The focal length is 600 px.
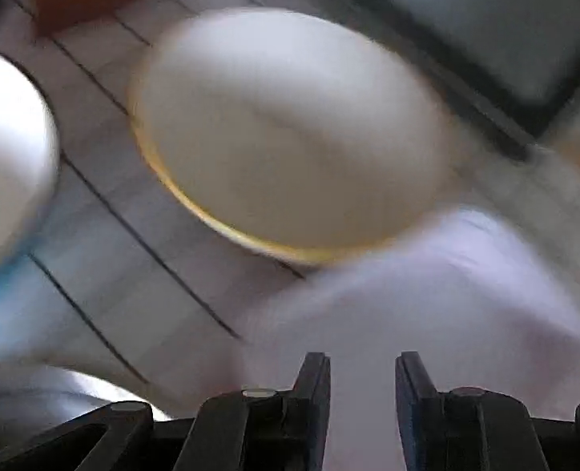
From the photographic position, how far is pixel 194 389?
260mm

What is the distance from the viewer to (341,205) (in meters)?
0.301

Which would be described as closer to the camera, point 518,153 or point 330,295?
point 330,295

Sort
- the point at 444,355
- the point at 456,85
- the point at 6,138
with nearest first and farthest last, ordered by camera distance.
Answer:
the point at 6,138 < the point at 444,355 < the point at 456,85

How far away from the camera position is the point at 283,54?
1.034ft

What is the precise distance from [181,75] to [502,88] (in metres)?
0.214

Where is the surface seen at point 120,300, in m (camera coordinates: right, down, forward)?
(-0.080, 0.031, 0.272)

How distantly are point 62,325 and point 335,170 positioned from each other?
6.38 inches

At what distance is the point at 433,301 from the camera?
0.316 meters

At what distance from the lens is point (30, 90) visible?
229 mm

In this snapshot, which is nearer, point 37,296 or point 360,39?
point 37,296

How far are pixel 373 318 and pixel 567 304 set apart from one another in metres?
0.104

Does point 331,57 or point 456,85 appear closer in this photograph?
point 331,57

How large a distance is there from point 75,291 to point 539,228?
0.285m

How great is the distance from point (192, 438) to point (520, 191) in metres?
0.347

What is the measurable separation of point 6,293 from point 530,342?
0.270 meters

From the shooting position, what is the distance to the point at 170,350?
0.266 m

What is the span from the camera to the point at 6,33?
0.339m

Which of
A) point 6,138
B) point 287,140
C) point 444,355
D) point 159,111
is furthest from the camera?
point 287,140

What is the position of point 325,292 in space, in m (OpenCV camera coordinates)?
(0.018, 0.029, 0.304)

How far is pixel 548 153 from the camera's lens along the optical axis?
412 millimetres

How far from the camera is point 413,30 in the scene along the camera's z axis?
0.396 m

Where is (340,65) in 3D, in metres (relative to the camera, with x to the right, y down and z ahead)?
(0.027, -0.093, 0.315)
